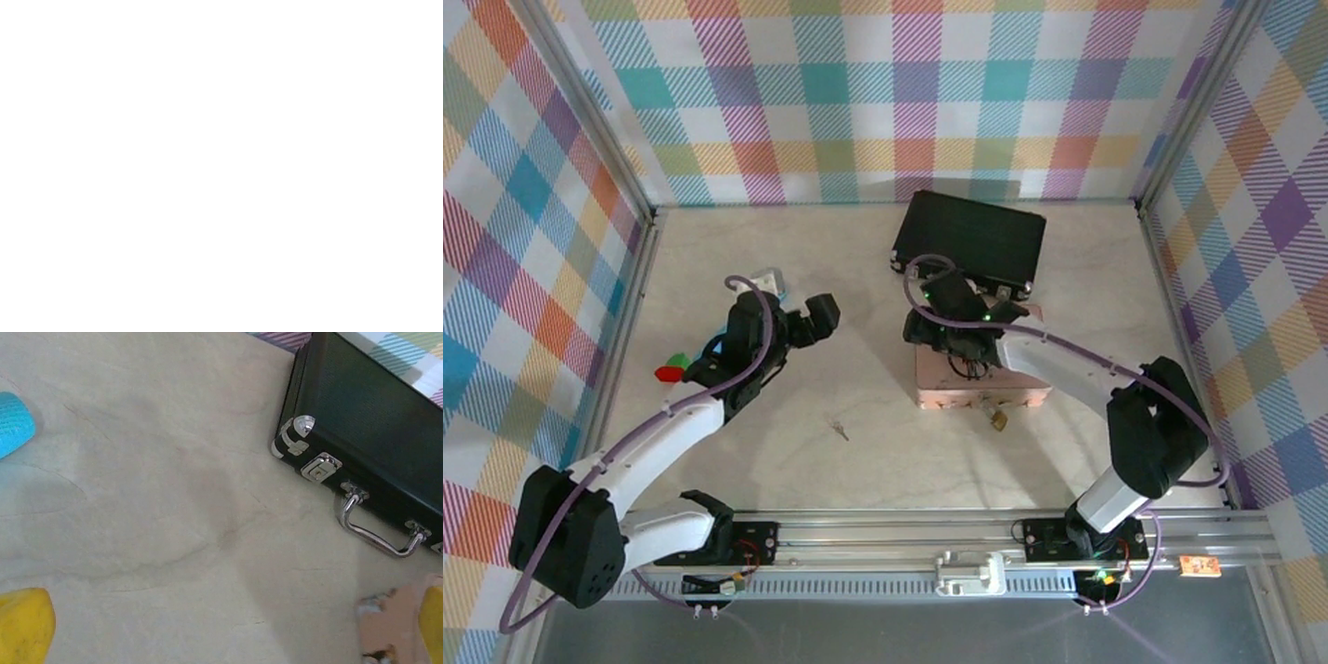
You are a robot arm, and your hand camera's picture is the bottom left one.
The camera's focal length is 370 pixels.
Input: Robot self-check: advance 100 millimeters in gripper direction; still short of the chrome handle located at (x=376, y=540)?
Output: yes
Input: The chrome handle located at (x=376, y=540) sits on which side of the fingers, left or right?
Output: Right.
